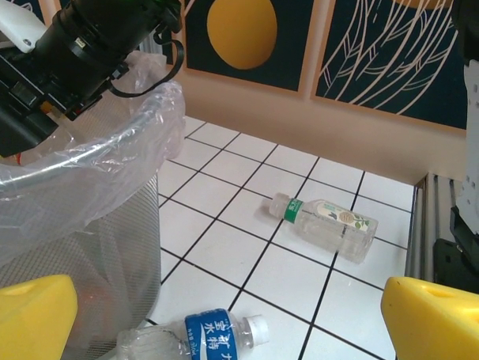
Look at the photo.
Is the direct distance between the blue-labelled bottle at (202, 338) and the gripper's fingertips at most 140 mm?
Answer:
no
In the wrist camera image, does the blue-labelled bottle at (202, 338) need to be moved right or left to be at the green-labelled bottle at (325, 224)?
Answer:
right
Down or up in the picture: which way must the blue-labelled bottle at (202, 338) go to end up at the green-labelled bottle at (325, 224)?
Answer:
up
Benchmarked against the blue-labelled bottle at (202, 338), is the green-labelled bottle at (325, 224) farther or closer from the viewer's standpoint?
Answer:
farther
